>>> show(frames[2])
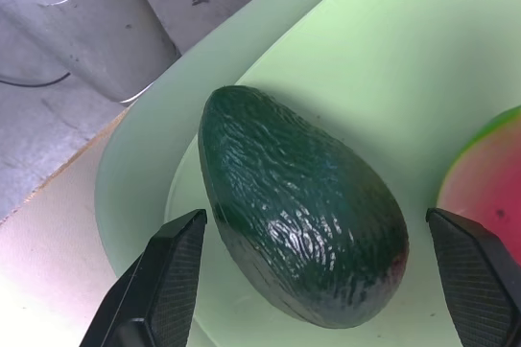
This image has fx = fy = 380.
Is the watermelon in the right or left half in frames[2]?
right

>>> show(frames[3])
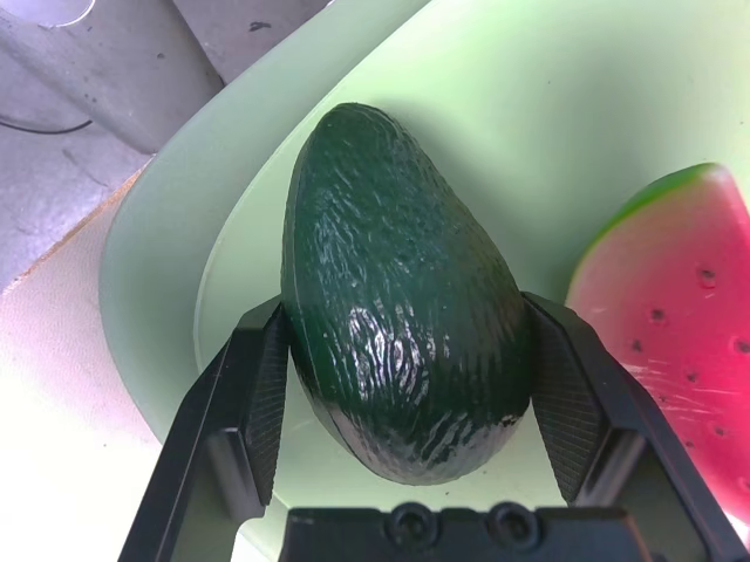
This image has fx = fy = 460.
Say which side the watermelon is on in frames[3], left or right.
right

